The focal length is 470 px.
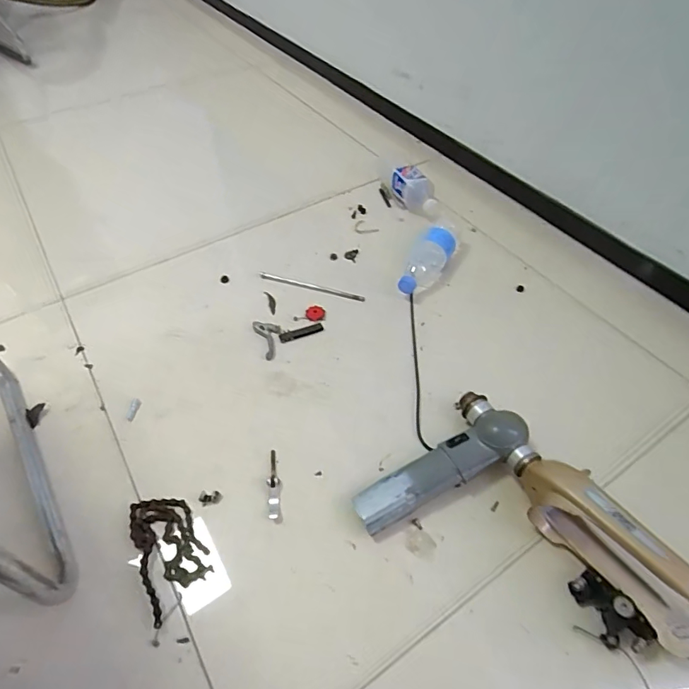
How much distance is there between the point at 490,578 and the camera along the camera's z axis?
1.868 ft

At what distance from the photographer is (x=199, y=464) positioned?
661 millimetres

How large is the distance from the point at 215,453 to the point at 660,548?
54.8 centimetres

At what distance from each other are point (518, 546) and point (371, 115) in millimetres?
1225

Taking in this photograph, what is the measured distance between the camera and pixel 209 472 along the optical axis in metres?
0.653

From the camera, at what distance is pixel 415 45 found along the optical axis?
1.111m

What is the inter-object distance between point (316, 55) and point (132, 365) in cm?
122.5

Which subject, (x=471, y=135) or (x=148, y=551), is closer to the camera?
(x=148, y=551)

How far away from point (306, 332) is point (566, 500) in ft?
1.554

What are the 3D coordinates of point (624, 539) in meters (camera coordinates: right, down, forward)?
(0.298, 0.208, 0.496)

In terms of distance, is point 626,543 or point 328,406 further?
point 328,406

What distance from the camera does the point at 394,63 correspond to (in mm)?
1255

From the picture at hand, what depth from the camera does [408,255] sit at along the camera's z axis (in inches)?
35.51

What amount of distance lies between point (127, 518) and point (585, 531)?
0.586m

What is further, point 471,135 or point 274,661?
point 471,135

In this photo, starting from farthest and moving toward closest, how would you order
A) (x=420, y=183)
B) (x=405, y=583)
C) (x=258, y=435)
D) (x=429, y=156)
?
1. (x=429, y=156)
2. (x=420, y=183)
3. (x=258, y=435)
4. (x=405, y=583)

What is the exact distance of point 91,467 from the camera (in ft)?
2.149

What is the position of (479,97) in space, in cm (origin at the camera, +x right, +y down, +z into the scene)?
(32.4, -59.3, 111.9)

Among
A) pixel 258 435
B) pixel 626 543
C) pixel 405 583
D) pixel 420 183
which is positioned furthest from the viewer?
pixel 420 183

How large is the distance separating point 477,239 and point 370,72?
69.7 centimetres

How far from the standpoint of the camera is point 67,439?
0.687m

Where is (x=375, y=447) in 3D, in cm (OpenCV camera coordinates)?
(4.5, 15.0, 68.2)

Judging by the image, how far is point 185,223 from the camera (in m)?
1.998
